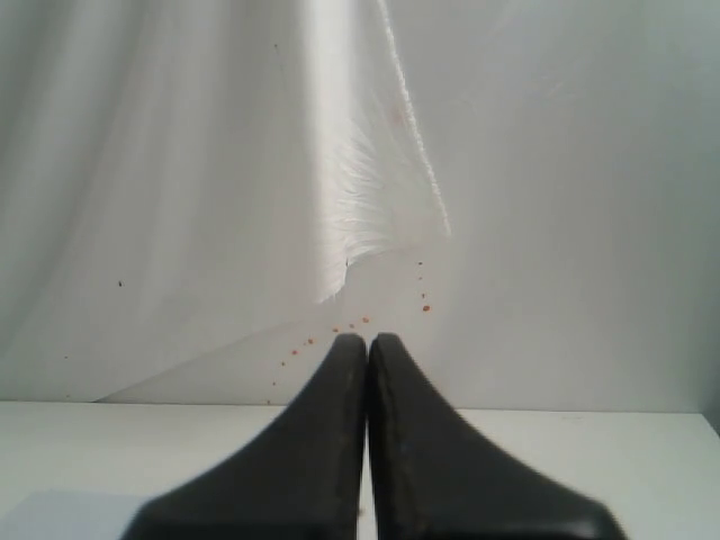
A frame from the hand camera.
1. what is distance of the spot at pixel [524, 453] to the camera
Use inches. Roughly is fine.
24 inches
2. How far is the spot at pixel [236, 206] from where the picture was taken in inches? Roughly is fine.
27 inches
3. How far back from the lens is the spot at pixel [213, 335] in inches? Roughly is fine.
29 inches
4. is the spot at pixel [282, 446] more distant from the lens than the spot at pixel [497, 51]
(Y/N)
N
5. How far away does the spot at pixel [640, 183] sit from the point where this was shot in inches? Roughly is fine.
24 inches
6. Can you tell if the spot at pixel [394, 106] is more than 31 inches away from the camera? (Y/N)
N
